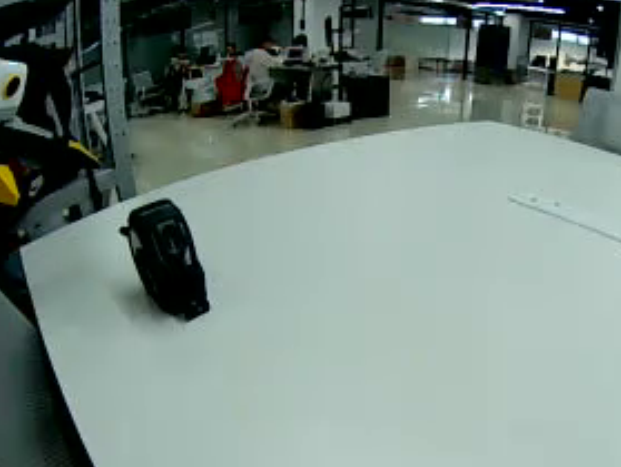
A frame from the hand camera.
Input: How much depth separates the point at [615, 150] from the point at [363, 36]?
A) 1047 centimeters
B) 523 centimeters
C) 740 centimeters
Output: B
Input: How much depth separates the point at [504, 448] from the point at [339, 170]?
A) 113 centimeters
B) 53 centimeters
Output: B
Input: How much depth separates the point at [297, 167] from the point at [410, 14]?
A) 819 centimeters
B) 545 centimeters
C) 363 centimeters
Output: B
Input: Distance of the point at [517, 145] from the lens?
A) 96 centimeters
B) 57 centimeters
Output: A
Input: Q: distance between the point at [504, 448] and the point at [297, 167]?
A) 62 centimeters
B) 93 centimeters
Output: A
